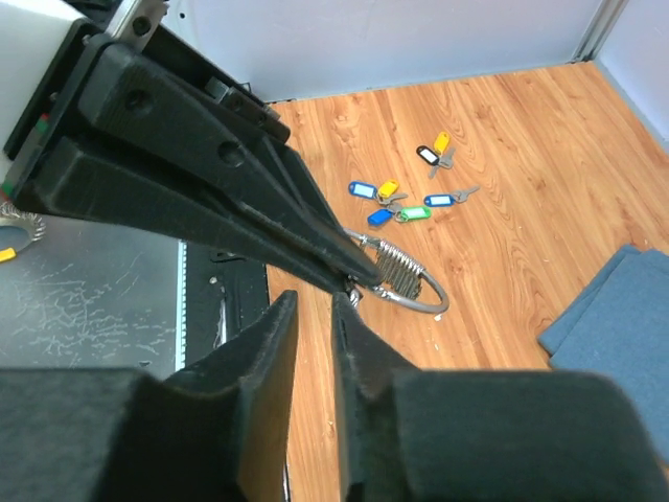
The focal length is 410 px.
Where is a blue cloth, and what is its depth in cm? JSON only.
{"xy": [617, 340], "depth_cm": 51.9}
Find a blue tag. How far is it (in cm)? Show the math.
Location: (359, 188)
Endpoints: (349, 186), (375, 193)
Span in the image = √((375 − 349)² + (193 − 186)²) = 27 px
Actual span ≈ 4.5 cm
Depth = focal length × actual span / span in the image = 410 × 4.5 / 27 = 68.3 cm
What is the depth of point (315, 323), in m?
0.56
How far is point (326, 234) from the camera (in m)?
0.16
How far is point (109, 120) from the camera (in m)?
0.11
